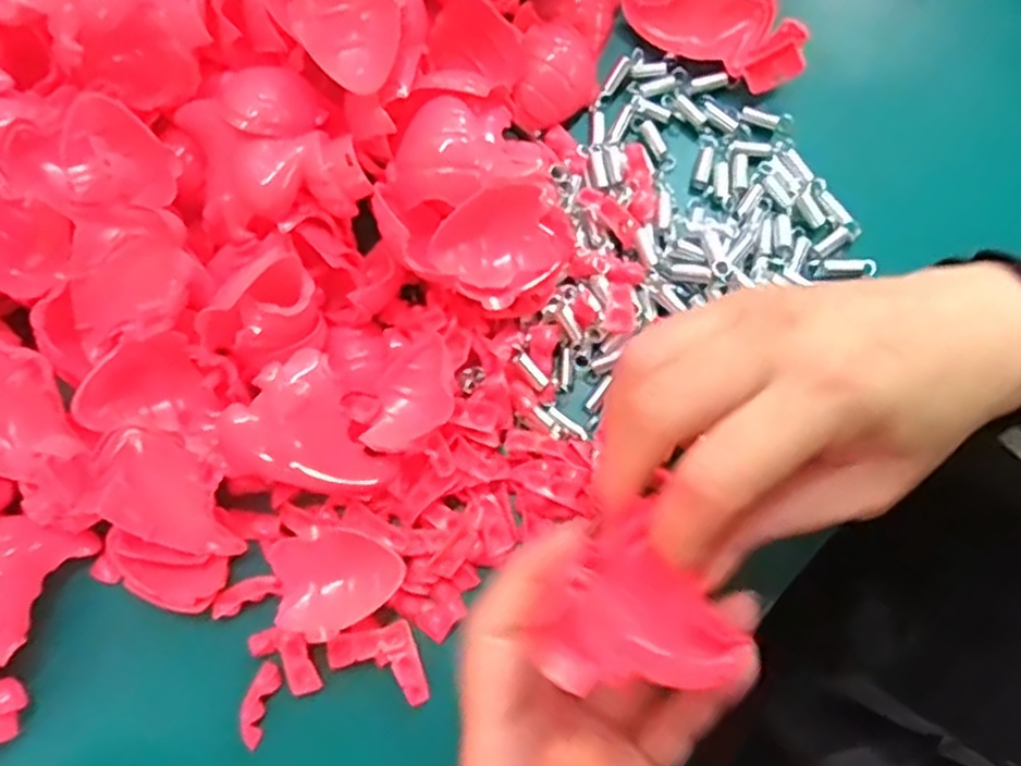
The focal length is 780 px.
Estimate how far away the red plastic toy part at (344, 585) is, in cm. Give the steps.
Endpoints: (269, 565), (406, 566)
Physical size ≈ 5.0 cm
Size in pixels = √((406 - 269)² + (566 - 565)²) = 137 px
Depth = focal length · physical size / size in pixels = 780 · 5.0 / 137 = 28.5 cm
